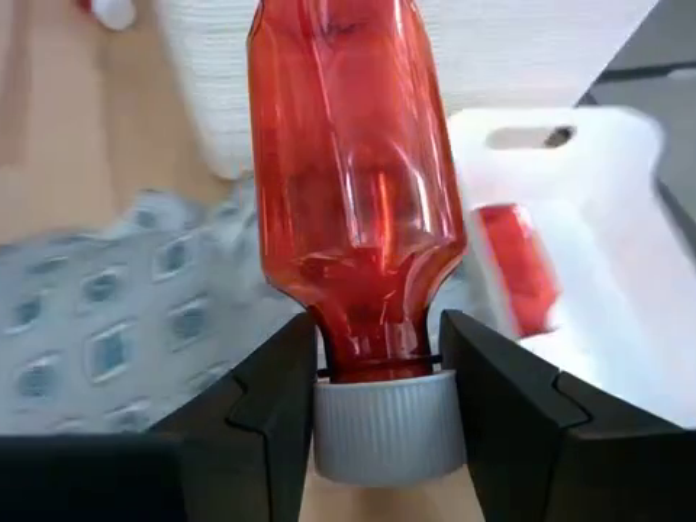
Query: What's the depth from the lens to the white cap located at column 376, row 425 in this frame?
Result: 82 mm
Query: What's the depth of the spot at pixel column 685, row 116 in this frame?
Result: 1849 mm
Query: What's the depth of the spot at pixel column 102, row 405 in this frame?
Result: 179 mm
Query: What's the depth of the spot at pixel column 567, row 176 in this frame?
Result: 324 mm
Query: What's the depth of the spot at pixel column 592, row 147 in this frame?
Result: 298 mm
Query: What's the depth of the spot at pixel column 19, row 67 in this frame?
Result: 365 mm
